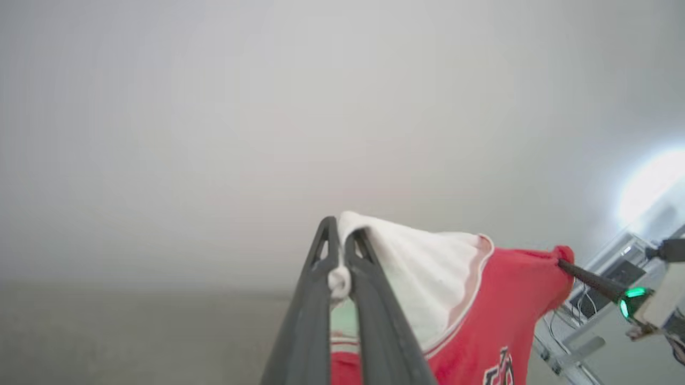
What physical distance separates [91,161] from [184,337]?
0.218m

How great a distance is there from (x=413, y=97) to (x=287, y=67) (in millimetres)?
180

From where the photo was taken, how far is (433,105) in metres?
0.392

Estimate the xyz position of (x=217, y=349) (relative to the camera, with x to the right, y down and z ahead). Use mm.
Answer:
(-129, 172, 271)

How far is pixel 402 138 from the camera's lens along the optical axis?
40.2 cm

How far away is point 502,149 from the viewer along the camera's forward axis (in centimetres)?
48.7

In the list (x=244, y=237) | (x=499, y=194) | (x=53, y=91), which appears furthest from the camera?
(x=499, y=194)

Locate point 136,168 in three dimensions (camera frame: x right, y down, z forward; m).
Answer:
(-0.239, -0.019, 0.303)

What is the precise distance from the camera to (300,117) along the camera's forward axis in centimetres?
33.7

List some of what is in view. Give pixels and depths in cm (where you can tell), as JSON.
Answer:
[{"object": "plain pale wall", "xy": [214, 133], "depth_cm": 31.2}, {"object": "green light", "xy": [632, 299]}, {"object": "bright glare", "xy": [652, 182]}]

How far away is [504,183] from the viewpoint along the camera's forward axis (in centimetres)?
53.5

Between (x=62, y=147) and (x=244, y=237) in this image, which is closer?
(x=62, y=147)

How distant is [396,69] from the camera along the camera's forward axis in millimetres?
348

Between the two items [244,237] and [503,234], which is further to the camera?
[503,234]

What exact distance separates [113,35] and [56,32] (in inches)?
1.85

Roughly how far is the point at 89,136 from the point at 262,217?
0.218 metres

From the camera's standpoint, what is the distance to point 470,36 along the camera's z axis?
359mm

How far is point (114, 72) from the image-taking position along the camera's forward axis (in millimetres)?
253
